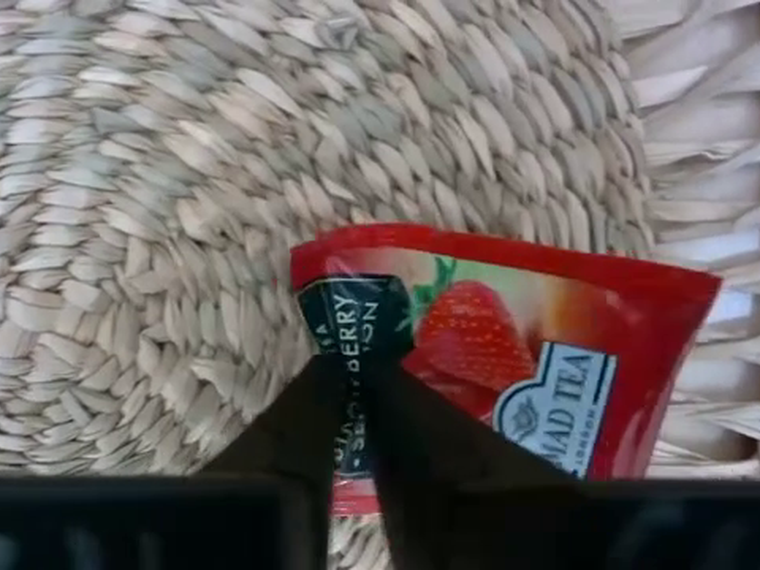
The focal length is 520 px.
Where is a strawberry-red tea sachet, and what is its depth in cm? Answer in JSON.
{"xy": [543, 331], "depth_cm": 9.2}
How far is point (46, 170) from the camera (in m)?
0.090
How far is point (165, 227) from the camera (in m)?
0.094
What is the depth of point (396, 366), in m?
0.096
